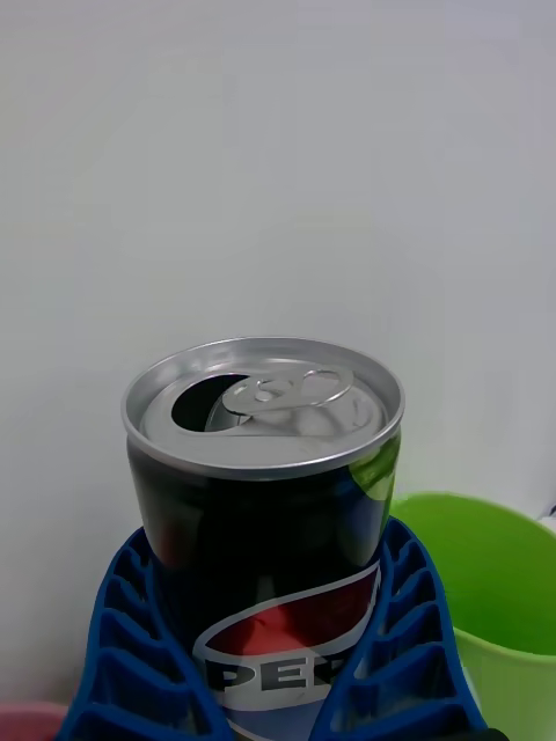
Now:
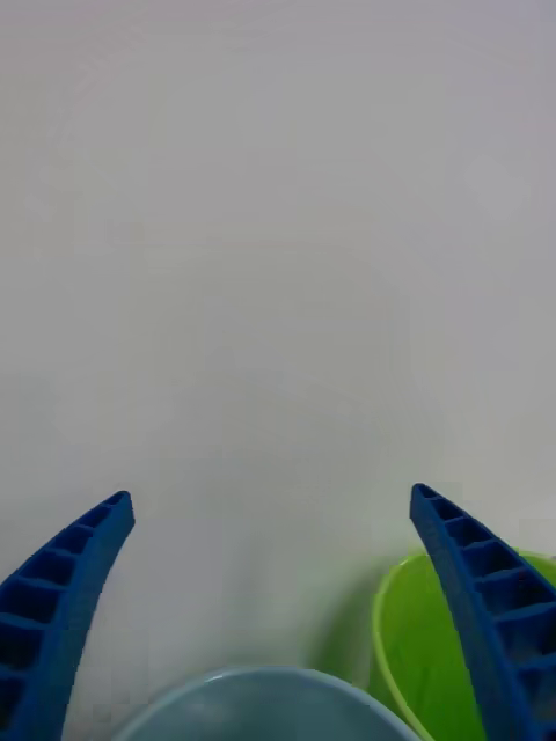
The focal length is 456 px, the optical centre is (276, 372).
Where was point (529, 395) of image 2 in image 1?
[491, 385]
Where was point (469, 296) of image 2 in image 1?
[448, 302]
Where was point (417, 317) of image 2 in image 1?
[412, 313]
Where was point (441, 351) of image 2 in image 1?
[427, 341]
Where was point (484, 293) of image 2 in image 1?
[459, 300]
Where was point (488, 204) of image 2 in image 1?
[464, 235]
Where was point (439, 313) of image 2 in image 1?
[427, 311]
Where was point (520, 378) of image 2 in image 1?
[484, 370]
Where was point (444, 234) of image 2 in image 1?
[433, 254]
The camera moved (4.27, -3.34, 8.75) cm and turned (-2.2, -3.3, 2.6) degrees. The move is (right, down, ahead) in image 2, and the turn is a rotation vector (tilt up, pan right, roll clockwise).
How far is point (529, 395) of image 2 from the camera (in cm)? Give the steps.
Match in image 1: (491, 385)
Lens distortion: small
Without the rotation = (491, 385) rotated by (2.2, 3.3, -2.6) degrees = (524, 357)
Shift in y = 357 - 395 = -38 px
Pixels from centre = 357 - 372 = -15 px
Depth = (focal length * move down - pixels from centre * move ahead) / shift = (456 * (-3.34) - (-15) * 8.75) / (-38) = (-1523.04 - (-131.25)) / (-38) = -1391.79 / (-38) = 36.6 cm
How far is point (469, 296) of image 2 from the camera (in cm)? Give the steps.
Match in image 1: (448, 302)
Lens distortion: small
Without the rotation = (448, 302) rotated by (2.2, 3.3, -2.6) degrees = (476, 273)
Shift in y = 273 - 296 = -23 px
Pixels from centre = 273 - 372 = -99 px
Depth = (focal length * move down - pixels from centre * move ahead) / shift = (456 * (-3.34) - (-99) * 8.75) / (-23) = (-1523.04 - (-866.25)) / (-23) = -656.79 / (-23) = 28.6 cm
